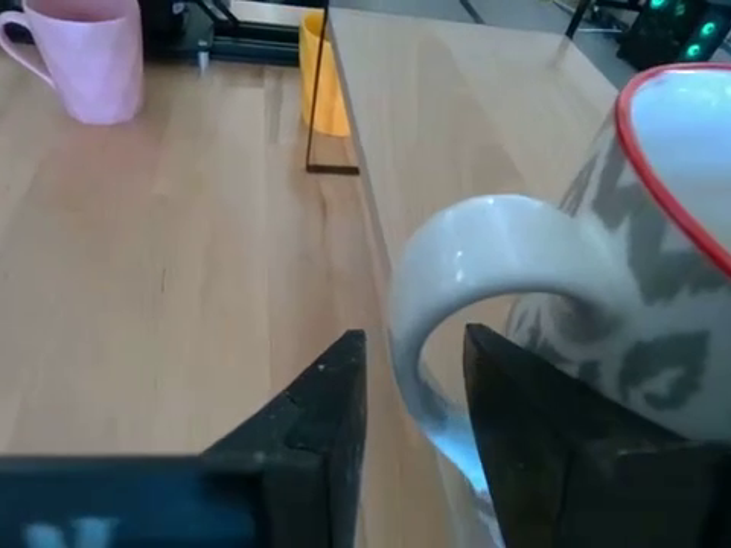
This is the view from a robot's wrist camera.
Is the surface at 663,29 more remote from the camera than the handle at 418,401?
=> Yes
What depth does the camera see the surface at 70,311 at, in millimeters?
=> Close to 323 millimeters.
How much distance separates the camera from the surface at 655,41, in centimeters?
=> Roughly 281.1 centimeters.
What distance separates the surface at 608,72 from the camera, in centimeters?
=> About 278.2 centimeters from the camera.
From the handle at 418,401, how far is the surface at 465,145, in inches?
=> roughly 7.6 inches
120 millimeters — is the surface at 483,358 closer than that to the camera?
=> Yes
